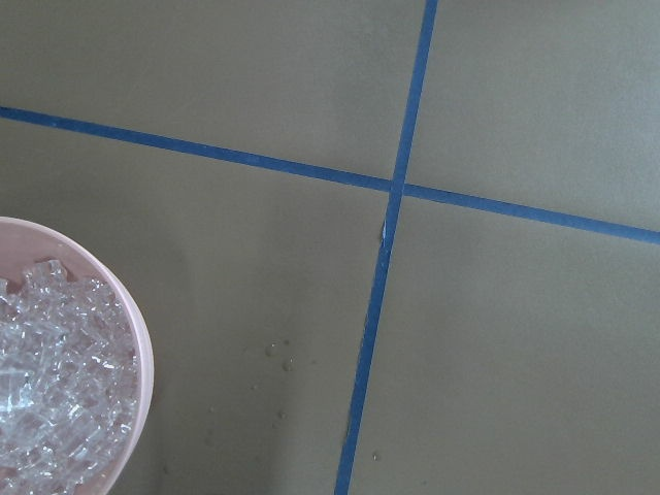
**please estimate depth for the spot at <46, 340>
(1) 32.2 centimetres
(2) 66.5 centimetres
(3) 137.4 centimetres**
(1) 32.2 centimetres

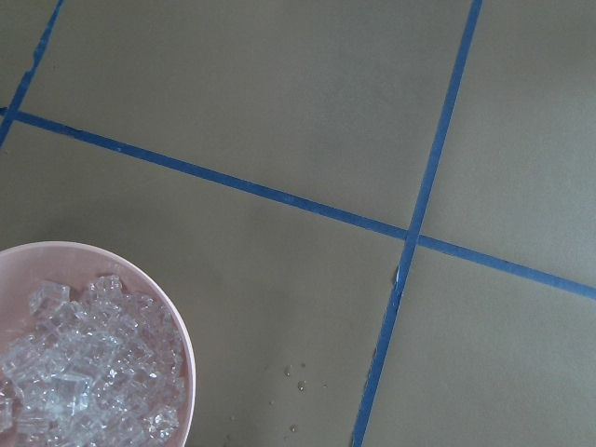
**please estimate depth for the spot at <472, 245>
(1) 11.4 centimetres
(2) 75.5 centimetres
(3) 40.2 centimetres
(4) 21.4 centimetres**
(3) 40.2 centimetres

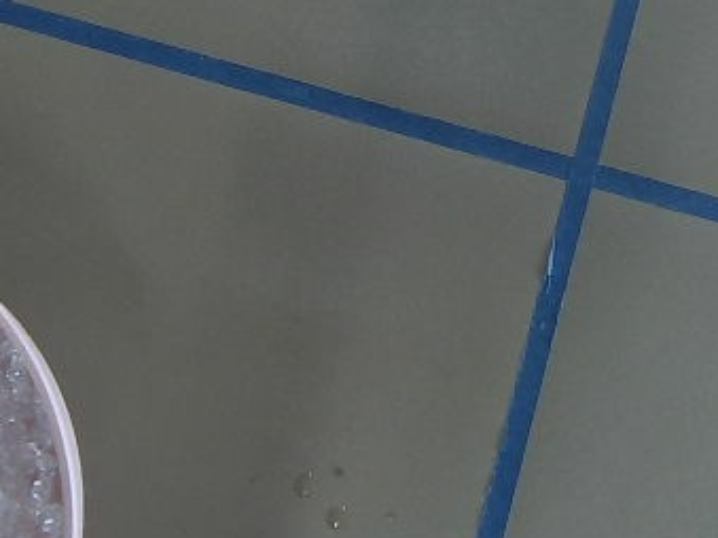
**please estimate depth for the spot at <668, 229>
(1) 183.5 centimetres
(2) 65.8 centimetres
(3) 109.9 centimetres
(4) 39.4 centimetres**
(4) 39.4 centimetres

